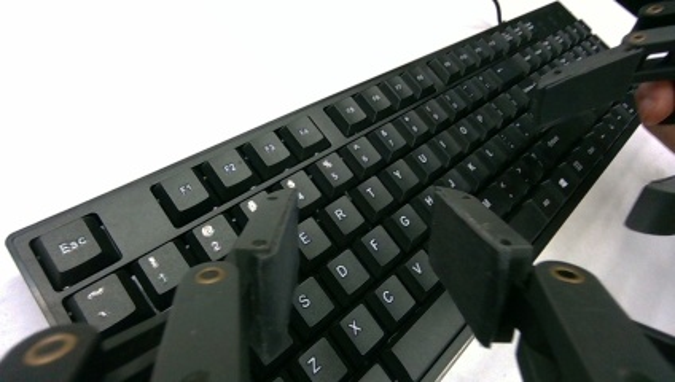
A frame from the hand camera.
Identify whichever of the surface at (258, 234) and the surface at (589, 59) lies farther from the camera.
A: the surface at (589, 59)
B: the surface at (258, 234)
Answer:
A
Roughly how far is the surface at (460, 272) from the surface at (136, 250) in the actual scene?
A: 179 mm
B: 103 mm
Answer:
B
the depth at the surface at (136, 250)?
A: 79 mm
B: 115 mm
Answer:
B
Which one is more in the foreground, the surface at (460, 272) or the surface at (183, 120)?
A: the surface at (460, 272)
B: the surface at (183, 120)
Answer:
A
